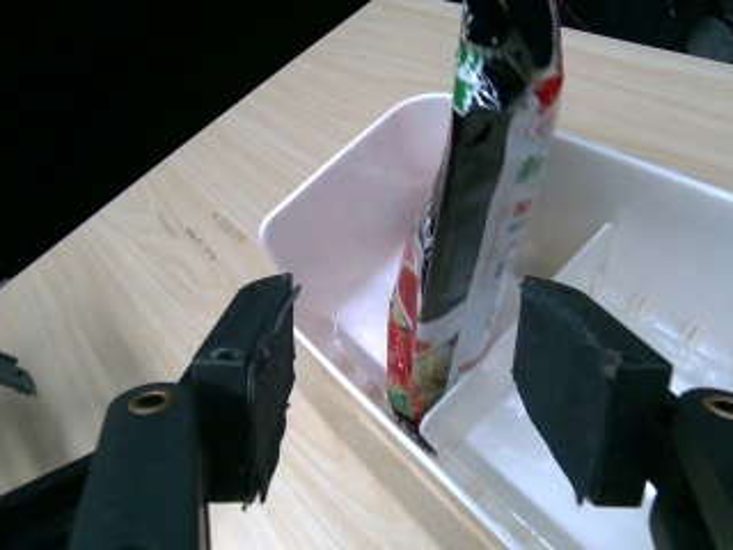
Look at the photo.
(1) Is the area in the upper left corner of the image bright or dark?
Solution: Dark
(2) What's the camera depth reading for the surface at (578, 521)?
Solution: 21.6 cm
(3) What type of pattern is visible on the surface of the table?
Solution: Light wood grain
(4) Looking at this photo, what's the depth of the low divider at (482, 383)?
Solution: 21.9 cm
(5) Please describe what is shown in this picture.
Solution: A black two-fingered gripper is positioned over a white divided container on a wooden table, with a colourful, glossy food packet standing upright in the container.
